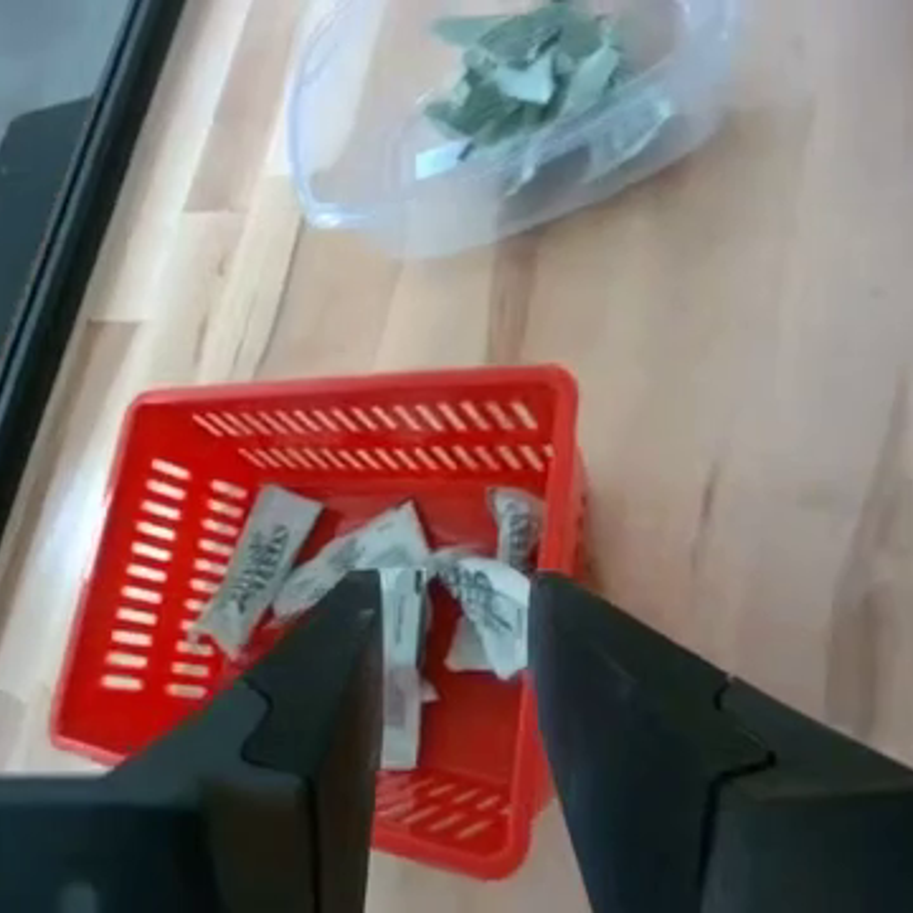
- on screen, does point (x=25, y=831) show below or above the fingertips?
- In the picture, point (x=25, y=831) is below the fingertips.
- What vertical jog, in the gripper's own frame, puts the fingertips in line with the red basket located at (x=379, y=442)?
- Shift 2.2 cm down.
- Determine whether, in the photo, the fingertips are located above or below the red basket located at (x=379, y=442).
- The fingertips appear below the red basket located at (x=379, y=442) in the photo.
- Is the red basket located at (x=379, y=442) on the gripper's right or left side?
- Left for the red basket located at (x=379, y=442).
